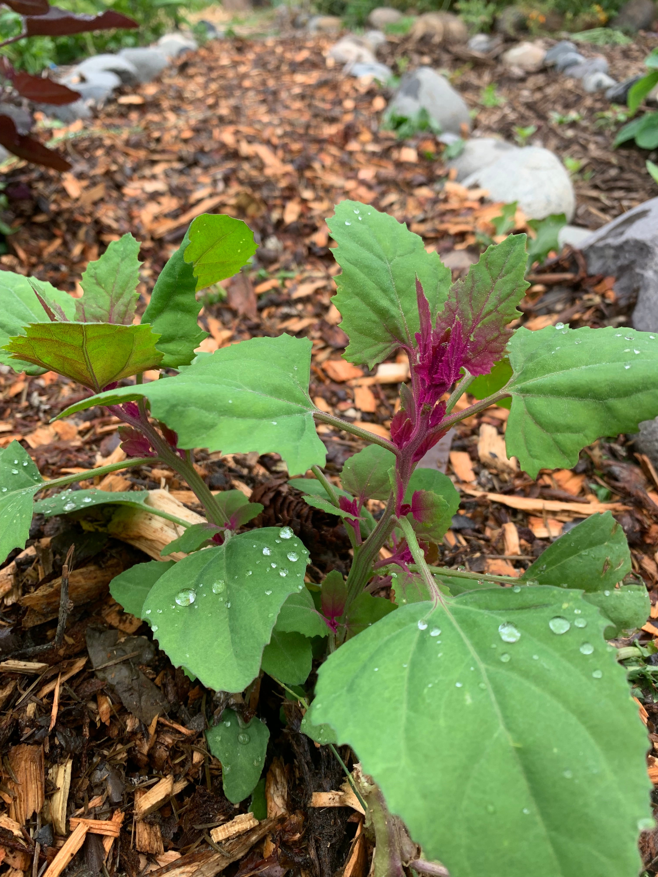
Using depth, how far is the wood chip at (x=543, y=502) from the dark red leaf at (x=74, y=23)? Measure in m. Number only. 0.419
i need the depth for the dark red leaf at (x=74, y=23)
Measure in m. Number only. 0.491
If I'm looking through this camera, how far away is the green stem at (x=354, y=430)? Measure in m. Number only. 0.251
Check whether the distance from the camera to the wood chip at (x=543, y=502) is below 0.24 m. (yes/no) no
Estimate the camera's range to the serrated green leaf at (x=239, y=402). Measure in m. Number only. 0.233
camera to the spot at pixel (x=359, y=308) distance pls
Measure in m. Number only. 0.266
